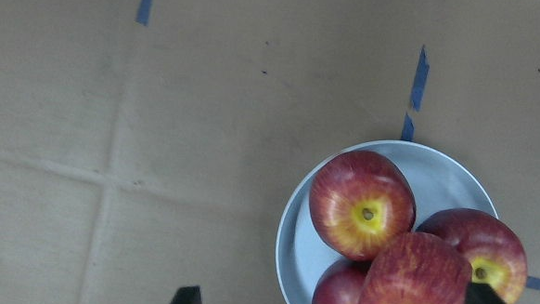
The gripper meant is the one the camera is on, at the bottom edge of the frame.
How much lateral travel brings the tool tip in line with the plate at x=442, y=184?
0.104 meters to the right or so.
